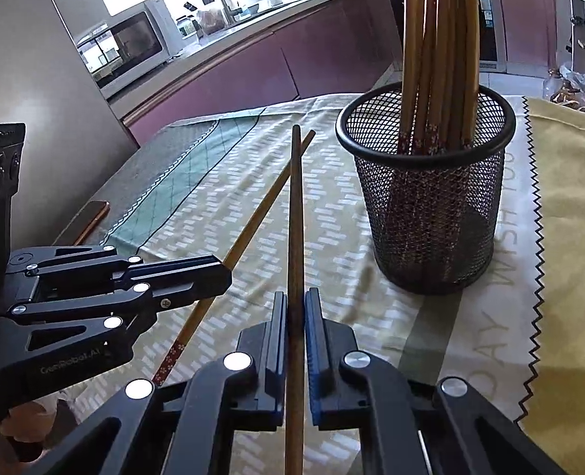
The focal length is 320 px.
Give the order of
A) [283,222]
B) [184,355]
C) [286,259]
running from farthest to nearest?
[283,222] > [286,259] > [184,355]

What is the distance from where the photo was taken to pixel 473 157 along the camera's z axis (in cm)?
10.1

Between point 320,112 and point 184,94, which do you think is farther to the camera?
point 184,94

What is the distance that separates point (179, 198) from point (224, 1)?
1590 mm

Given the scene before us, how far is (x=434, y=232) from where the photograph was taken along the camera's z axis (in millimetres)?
140

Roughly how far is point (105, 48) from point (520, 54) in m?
2.44

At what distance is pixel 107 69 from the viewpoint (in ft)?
2.54

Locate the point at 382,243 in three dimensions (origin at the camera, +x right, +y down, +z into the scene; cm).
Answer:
(5.2, 0.4, 17.5)

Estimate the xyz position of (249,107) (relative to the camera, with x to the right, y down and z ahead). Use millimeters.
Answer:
(-152, -455, 1036)

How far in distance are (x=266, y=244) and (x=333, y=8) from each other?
1705 mm

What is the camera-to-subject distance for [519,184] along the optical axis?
0.648 ft

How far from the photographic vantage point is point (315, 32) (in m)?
1.28

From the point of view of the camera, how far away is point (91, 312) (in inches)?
4.39

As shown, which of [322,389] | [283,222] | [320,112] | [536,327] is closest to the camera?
[322,389]

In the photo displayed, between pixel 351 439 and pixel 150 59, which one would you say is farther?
pixel 150 59

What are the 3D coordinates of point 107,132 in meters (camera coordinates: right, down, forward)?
(-0.405, -0.225, 0.574)

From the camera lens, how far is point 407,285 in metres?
0.18

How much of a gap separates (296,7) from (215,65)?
1.957 feet

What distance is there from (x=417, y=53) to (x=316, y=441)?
8.40 inches

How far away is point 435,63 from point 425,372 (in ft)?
0.54

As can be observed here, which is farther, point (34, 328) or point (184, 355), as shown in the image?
point (184, 355)

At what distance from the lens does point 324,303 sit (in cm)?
19.5

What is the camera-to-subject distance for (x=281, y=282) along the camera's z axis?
8.64 inches
